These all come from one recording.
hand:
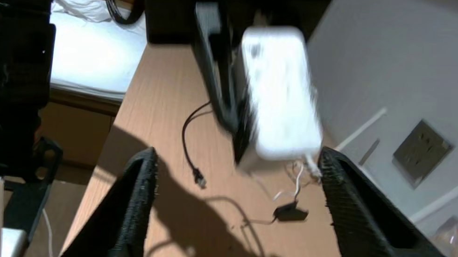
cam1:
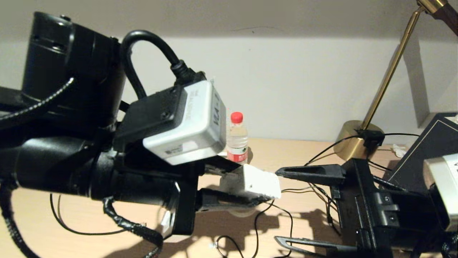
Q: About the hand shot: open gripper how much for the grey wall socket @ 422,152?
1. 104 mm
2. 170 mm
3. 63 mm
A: 1
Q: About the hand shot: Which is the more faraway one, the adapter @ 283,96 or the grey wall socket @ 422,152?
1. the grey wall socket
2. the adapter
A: 1
